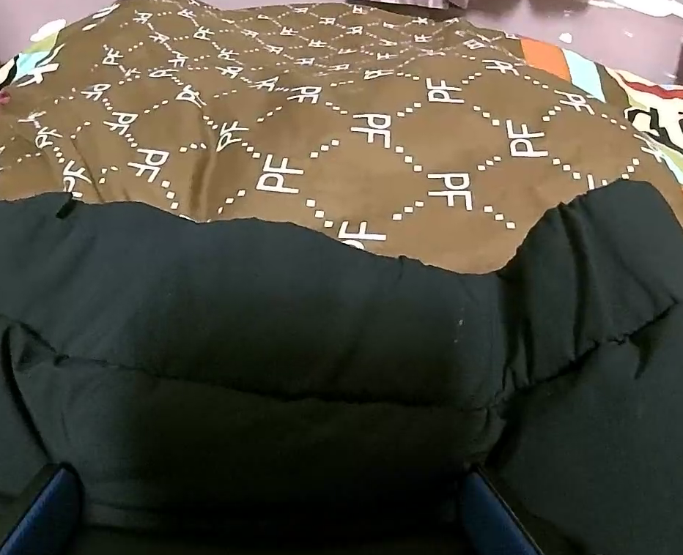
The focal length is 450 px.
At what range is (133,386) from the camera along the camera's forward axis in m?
0.107

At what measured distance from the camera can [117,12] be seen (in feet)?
1.757

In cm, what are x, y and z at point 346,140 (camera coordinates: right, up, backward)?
(0.5, 8.3, -26.6)

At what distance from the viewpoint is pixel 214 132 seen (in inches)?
11.42

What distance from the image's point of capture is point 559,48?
0.579 meters

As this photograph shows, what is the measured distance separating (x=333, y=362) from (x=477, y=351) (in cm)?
4.5

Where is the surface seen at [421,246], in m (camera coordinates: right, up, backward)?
(0.040, 0.016, -0.219)

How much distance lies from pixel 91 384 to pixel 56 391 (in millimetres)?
12

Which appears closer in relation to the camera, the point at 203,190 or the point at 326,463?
the point at 326,463

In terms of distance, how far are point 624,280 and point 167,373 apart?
0.143 metres

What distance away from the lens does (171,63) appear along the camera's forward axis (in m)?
0.436

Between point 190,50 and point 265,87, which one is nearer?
point 265,87

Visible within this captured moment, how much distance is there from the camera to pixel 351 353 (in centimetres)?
12.1

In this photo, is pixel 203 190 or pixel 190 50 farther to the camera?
pixel 190 50

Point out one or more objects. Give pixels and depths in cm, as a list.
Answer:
- brown bedspread (351, 127): 27.4 cm
- black jacket (248, 332): 11.6 cm

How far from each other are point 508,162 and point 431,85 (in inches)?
3.77

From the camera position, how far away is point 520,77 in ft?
0.998

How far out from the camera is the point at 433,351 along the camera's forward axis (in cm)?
12.6
